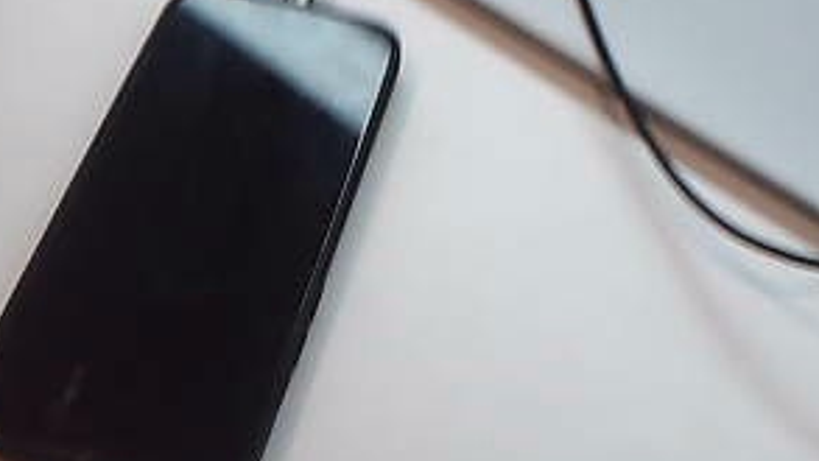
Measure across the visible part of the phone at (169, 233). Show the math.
Physical span ≈ 8.2 cm
Edges: (66, 196), (321, 288)
Span in the image = √((321 − 66)² + (288 − 196)²) = 271 px
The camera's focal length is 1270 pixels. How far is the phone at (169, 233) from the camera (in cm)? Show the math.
Depth = focal length × physical span / span in the image = 1270 × 8.2 / 271 = 38.4 cm
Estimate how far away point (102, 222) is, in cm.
37.6
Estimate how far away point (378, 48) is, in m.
0.424
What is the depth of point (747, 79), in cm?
43.2
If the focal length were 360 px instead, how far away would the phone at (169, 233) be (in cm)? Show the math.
Depth = focal length × physical span / span in the image = 360 × 8.2 / 271 = 10.9 cm
